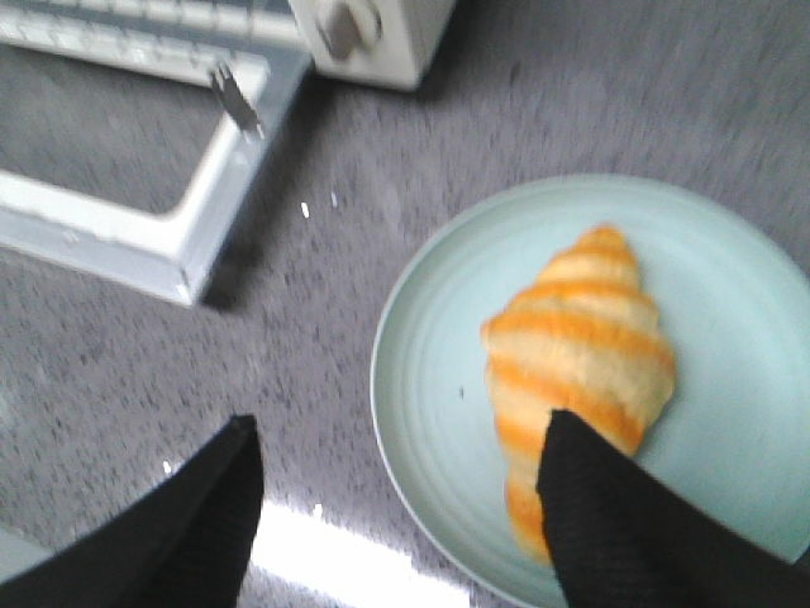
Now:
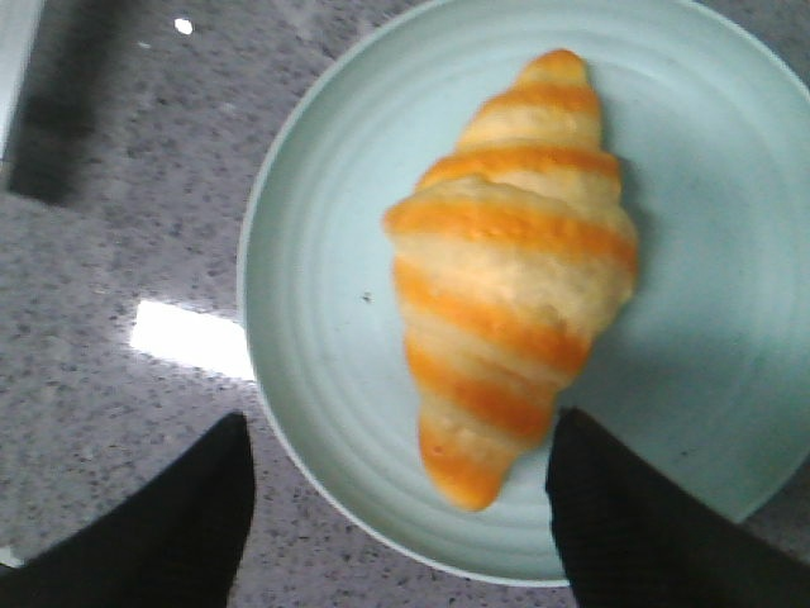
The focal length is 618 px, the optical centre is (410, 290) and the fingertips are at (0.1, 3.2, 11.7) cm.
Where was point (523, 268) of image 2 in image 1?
[592, 359]
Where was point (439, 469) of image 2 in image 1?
[525, 522]
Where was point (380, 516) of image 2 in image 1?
[471, 560]
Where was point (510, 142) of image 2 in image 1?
[576, 278]
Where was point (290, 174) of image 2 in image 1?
[411, 297]
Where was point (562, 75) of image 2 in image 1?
[609, 240]
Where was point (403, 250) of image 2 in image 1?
[498, 346]
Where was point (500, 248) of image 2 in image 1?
[575, 343]
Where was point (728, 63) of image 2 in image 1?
[728, 241]
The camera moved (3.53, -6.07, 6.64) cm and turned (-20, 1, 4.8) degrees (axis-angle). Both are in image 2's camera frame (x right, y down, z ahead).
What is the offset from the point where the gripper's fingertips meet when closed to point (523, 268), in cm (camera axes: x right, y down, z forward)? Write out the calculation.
Same point in image 1: (592, 359)
Lens distortion: small
Without the rotation = (592, 359) rotated by (20, -1, -4.8) degrees = (581, 125)
Disparity in y = 125 - 268 = -143 px
Pixels from centre = 125 - 290 = -165 px
Depth = (focal length * move down - pixels from centre * move ahead) / disparity = (618 * (-6.07) - (-165) * 6.64) / (-143) = (-3751.26 - (-1095.6)) / (-143) = -2655.66 / (-143) = 18.6 cm
Right of the camera = (x - centre x) * depth / focal length = (523 - 410) * 18.6 / 618 = 3.4 cm
Down from the camera = (y - centre y) * depth / focal length = (268 - 290) * 18.6 / 618 = -0.7 cm
Offset = (right, down, depth) - fingertips = (3.4, -0.7, 18.6) - (0.1, 3.2, 11.7) = (3.3, -3.9, 6.9) cm
Between the fingers? no
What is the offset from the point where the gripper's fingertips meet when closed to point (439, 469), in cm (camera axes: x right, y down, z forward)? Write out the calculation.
Same point in image 1: (525, 522)
Lens distortion: small
Without the rotation = (525, 522) rotated by (20, -1, -4.8) degrees = (516, 287)
Disparity in y = 287 - 469 = -182 px
Pixels from centre = 287 - 290 = -3 px
Depth = (focal length * move down - pixels from centre * move ahead) / disparity = (618 * (-6.07) - (-3) * 6.64) / (-182) = (-3751.26 - (-19.92)) / (-182) = -3731.34 / (-182) = 20.5 cm
Right of the camera = (x - centre x) * depth / focal length = (439 - 410) * 20.5 / 618 = 1.0 cm
Down from the camera = (y - centre y) * depth / focal length = (469 - 290) * 20.5 / 618 = 5.9 cm
Offset = (right, down, depth) - fingertips = (1.0, 5.9, 20.5) - (0.1, 3.2, 11.7) = (0.9, 2.7, 8.8) cm
Between the fingers? no
